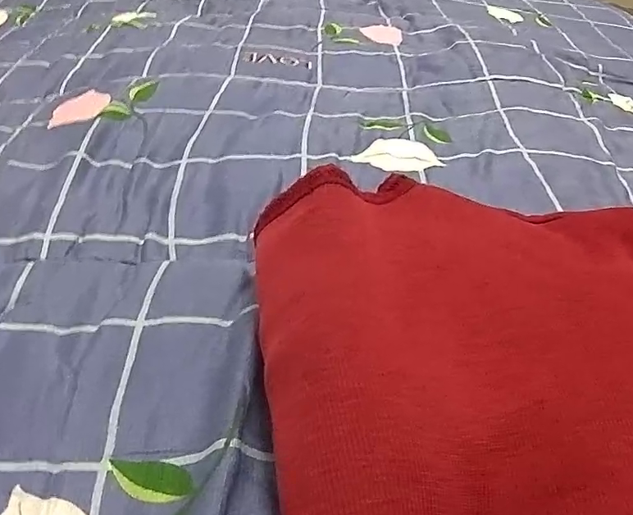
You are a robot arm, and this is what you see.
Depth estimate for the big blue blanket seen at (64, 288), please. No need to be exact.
Approximately 10 in
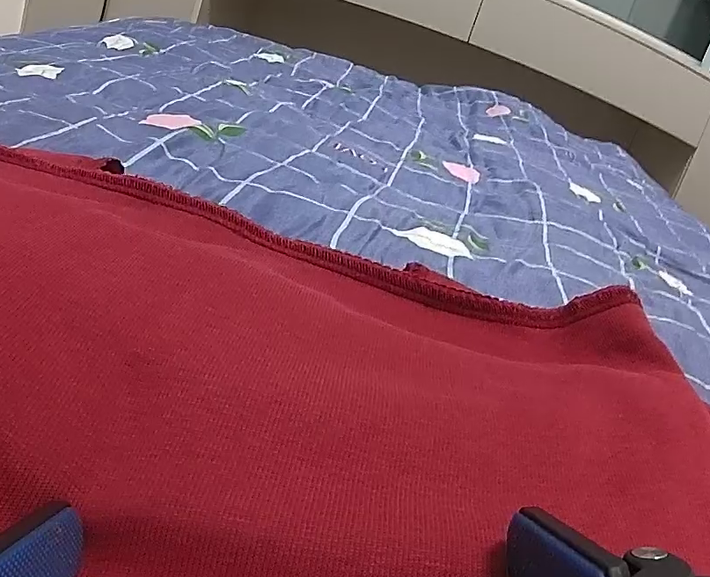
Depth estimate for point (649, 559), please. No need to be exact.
Approximately 4 in
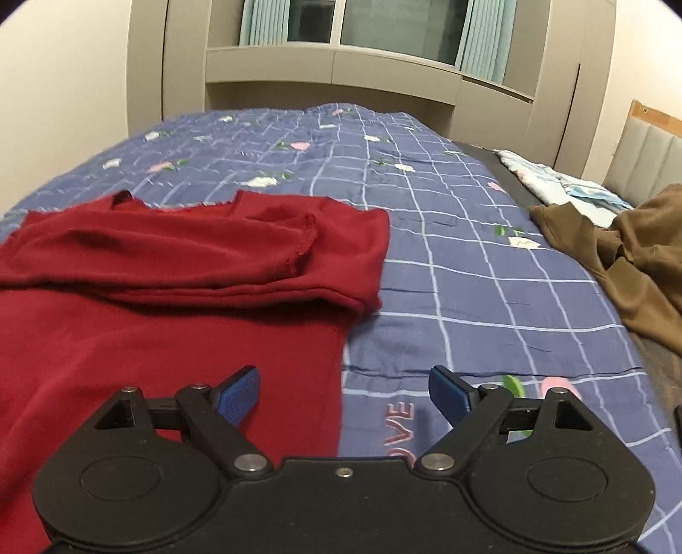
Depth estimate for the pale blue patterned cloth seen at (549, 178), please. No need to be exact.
Approximately 34 in
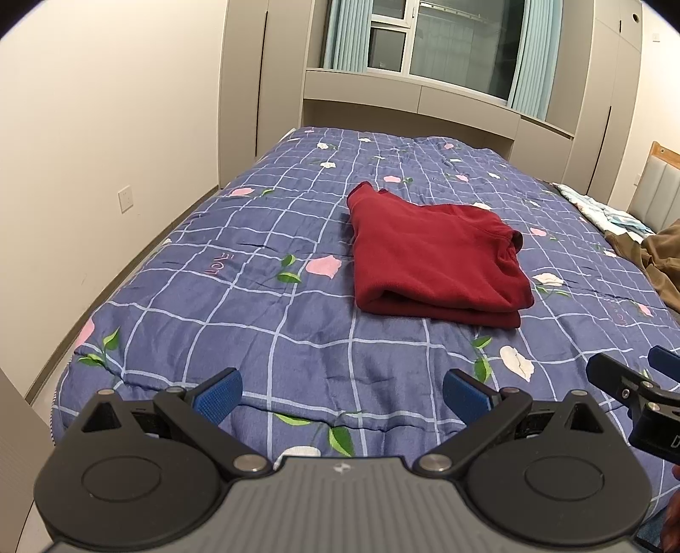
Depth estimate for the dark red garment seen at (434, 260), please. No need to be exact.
Approximately 13 in
